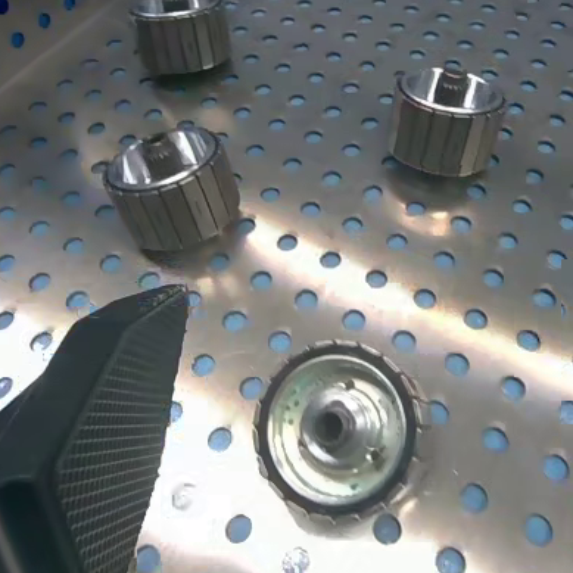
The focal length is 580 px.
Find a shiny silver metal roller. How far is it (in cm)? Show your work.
Position in the image: (183, 37)
Endpoints: (137, 37), (225, 20)
Span in pixels = sqrt((225 - 137)^2 + (37 - 20)^2) = 90 px
True span ≈ 3.6 cm
Depth = focal length * true span / span in pixels = 580 * 3.6 / 90 = 23.2 cm
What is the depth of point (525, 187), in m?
0.205
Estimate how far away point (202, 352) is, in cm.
17.1
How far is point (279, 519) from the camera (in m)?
0.142
